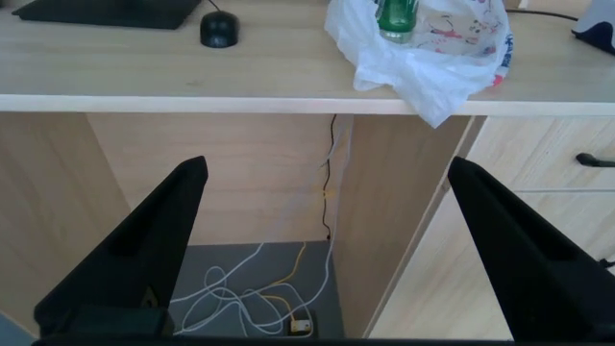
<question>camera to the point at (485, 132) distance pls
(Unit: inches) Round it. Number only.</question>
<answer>15</answer>
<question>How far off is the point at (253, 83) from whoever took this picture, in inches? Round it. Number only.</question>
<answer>14</answer>
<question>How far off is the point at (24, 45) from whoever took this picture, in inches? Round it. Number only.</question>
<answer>15</answer>
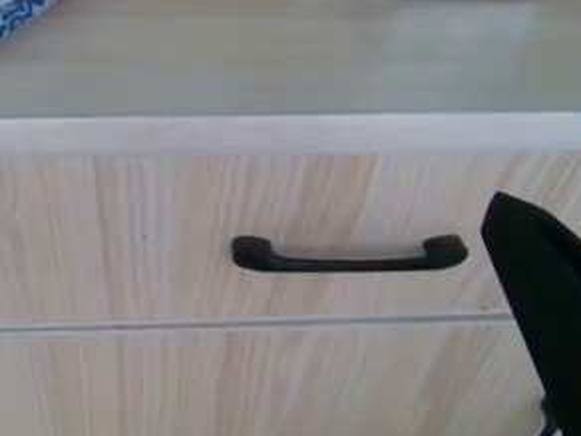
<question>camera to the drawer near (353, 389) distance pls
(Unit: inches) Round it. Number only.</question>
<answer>19</answer>
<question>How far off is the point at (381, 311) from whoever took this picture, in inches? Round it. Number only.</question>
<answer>17</answer>
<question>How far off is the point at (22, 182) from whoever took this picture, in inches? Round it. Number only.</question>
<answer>12</answer>
